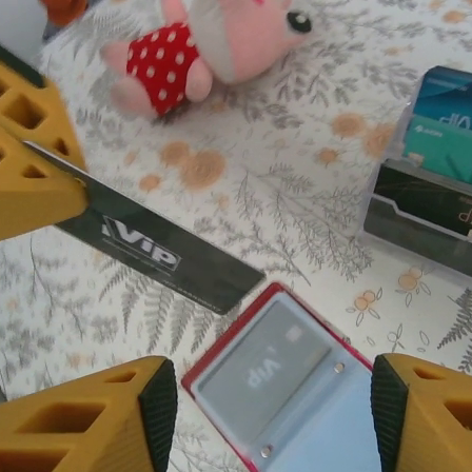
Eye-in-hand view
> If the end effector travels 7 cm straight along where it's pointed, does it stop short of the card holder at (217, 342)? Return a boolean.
true
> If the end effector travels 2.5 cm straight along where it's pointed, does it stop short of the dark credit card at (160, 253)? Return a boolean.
true
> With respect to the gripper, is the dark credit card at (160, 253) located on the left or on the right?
left
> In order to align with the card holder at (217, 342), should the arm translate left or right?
left
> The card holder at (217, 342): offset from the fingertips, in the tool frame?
left 4.2 cm, down 14.7 cm, forward 17.3 cm
